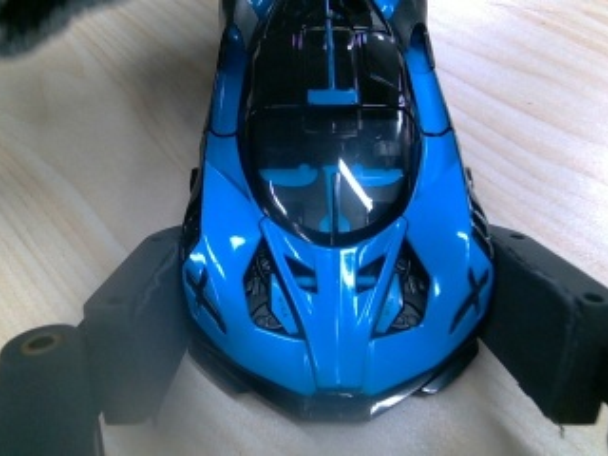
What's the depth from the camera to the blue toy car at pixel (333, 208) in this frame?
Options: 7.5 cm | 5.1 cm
7.5 cm
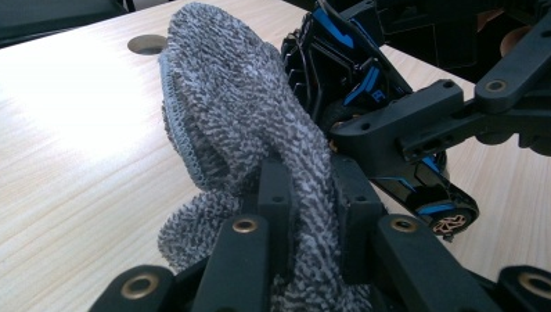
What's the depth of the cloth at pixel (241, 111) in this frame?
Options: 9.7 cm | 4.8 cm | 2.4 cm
9.7 cm
